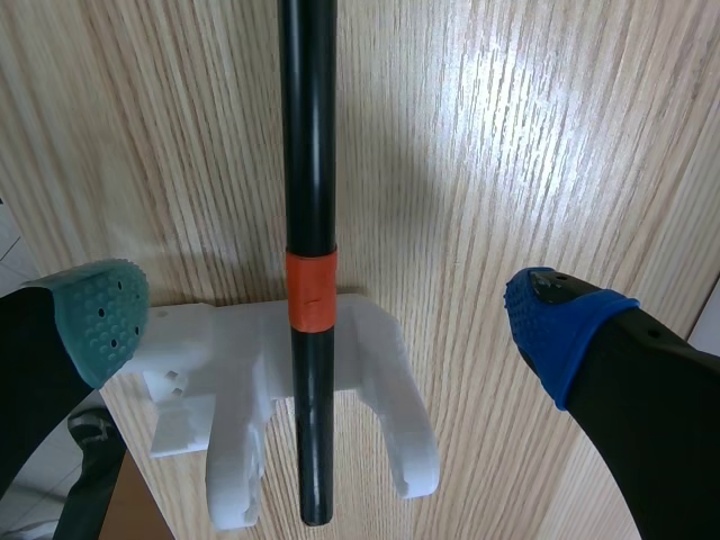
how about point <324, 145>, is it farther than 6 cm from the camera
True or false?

True.

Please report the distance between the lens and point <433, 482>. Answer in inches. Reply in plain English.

Point <433, 482> sits 4.2 in from the camera.

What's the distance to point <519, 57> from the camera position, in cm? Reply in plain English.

The range from the camera to point <519, 57> is 11.3 cm.

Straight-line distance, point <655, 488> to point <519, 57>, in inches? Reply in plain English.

The straight-line distance between point <655, 488> and point <519, 57> is 3.9 in.

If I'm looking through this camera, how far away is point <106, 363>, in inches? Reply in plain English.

The distance between the lens and point <106, 363> is 3.6 in.

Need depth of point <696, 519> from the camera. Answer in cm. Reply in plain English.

In this image, the depth of point <696, 519> is roughly 6.3 cm.

